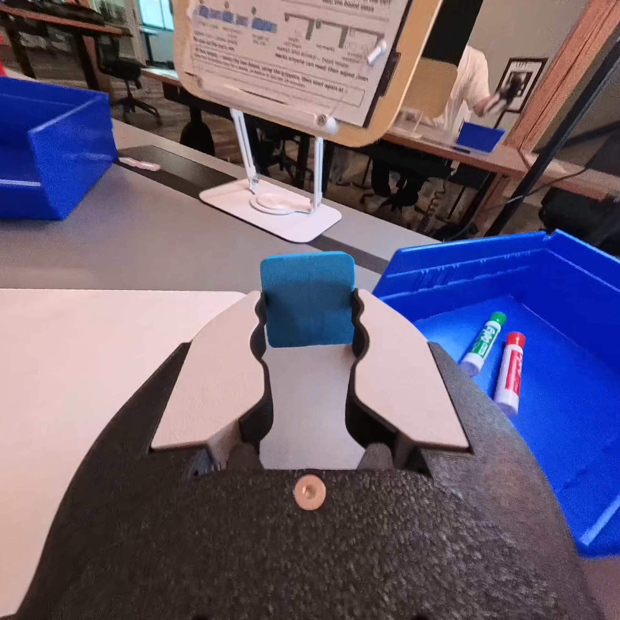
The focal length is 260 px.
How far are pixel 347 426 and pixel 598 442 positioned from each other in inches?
12.27

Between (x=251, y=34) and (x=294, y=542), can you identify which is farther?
(x=251, y=34)

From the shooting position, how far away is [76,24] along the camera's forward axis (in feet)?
6.828

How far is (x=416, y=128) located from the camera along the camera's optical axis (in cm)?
159.8

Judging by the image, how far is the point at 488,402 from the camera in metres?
0.071

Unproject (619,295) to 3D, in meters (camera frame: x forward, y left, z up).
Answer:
(0.298, -0.354, 0.016)

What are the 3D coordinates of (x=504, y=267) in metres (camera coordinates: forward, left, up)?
(0.333, -0.250, 0.055)

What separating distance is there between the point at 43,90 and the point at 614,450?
887 millimetres

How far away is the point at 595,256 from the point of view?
1.013ft

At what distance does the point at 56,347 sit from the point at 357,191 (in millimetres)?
2993

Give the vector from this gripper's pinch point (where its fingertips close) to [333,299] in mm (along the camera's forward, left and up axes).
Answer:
(-8, -13, -3)

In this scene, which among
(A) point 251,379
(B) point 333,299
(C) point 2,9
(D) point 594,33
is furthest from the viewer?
(C) point 2,9

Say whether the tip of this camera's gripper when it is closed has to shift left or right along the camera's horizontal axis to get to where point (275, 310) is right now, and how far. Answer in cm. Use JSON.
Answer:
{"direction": "left", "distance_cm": 1.8}

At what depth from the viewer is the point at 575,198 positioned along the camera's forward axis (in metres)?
1.230

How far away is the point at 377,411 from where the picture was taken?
69 mm

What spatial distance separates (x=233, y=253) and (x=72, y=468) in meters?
0.266

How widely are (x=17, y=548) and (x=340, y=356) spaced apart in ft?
0.774

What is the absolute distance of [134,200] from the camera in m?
0.413

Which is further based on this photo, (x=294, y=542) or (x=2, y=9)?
(x=2, y=9)

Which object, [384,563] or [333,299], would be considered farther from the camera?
[333,299]

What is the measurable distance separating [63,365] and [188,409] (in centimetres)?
21.5

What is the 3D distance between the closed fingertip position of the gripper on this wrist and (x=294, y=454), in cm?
12.4

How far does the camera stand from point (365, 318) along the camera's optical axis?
0.104 metres

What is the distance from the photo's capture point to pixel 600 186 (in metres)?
1.181

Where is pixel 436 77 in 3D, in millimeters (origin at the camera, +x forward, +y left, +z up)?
(1255, -610, 1119)

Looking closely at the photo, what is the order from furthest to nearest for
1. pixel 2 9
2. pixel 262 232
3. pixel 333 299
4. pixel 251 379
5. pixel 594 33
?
pixel 2 9, pixel 594 33, pixel 262 232, pixel 333 299, pixel 251 379

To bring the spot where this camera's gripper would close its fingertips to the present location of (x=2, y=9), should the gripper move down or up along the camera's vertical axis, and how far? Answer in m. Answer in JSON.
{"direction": "up", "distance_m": 2.244}
